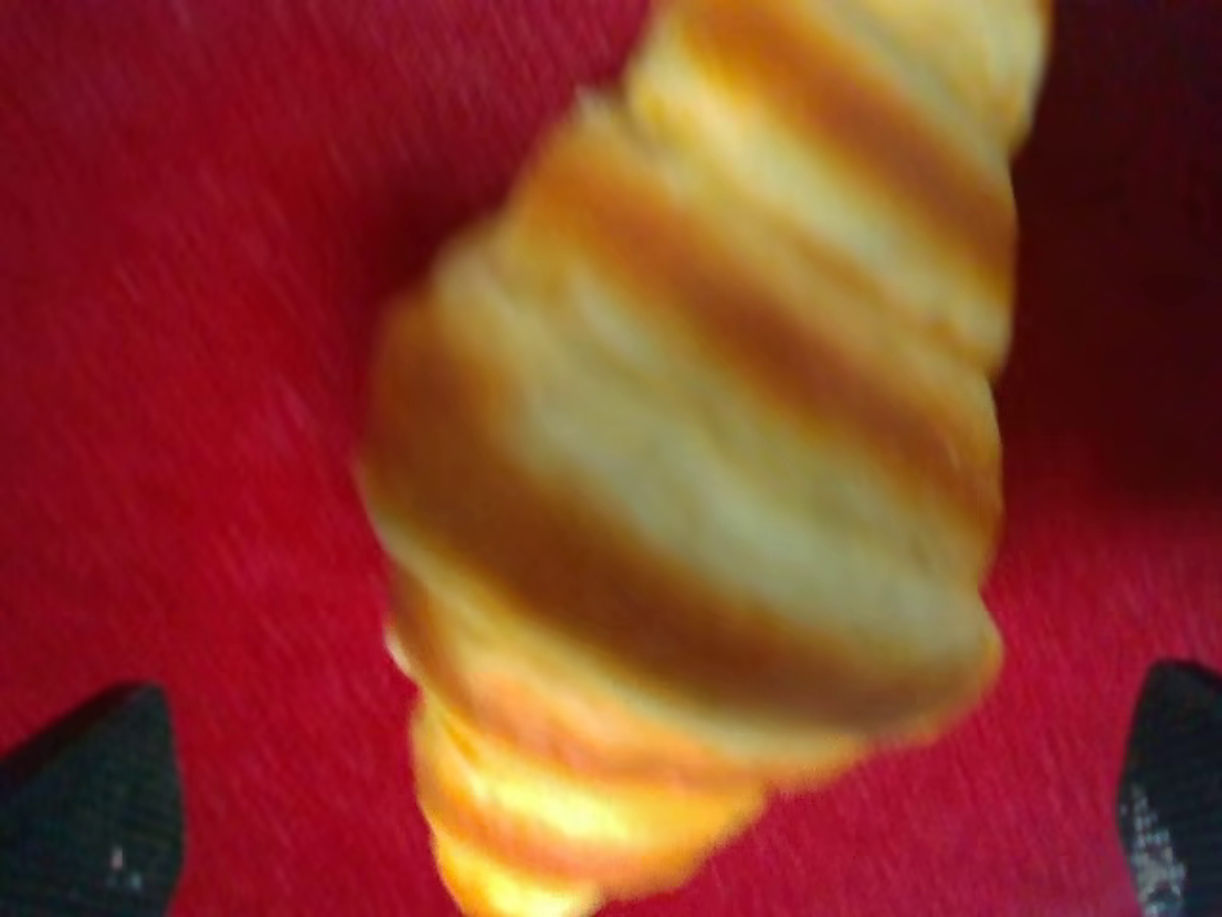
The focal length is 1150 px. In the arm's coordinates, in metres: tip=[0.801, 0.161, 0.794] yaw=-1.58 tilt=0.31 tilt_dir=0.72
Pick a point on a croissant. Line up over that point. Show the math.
Croissant: at (707, 480)
Spot straight below the gripper: (712, 609)
Gap right in the picture ≈ 0.005 m
Gap up in the picture ≈ 0.027 m
Picture right, in the arm's axes = (cos(yaw), sin(yaw)) = (cos(-1.58), sin(-1.58)) = (-0.009, -1.000)
Picture up, in the arm's axes = (-sin(yaw), cos(yaw)) = (1.000, -0.009)
Move = gap right × picture right + gap up × picture up = 0.005 × (-0.009, -1.000) + 0.027 × (1.000, -0.009) = (0.027, -0.005) m
Target = tip + move = (0.801, 0.161) + (0.027, -0.005) = (0.828, 0.156) m
Length of the move = √(0.027² + (-0.005)²) = 0.027 m
Lined up to begin with (within 0.02 m)? 0.027 ≥ 0.02, so no
